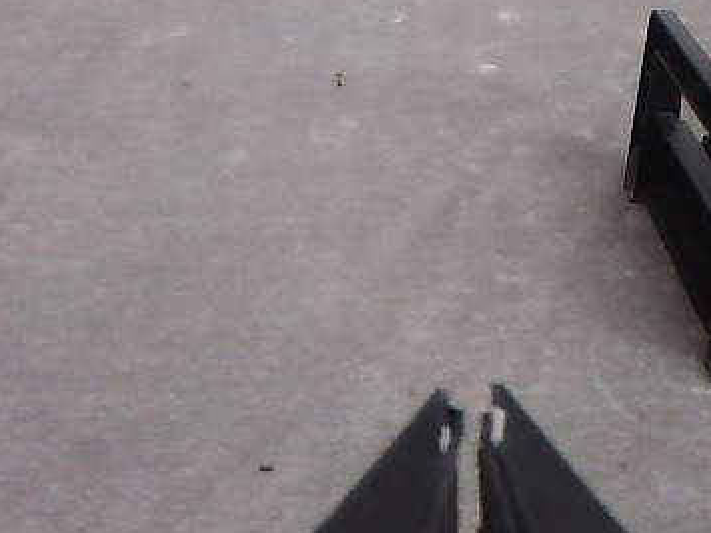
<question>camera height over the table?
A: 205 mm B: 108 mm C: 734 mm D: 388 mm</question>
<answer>A: 205 mm</answer>
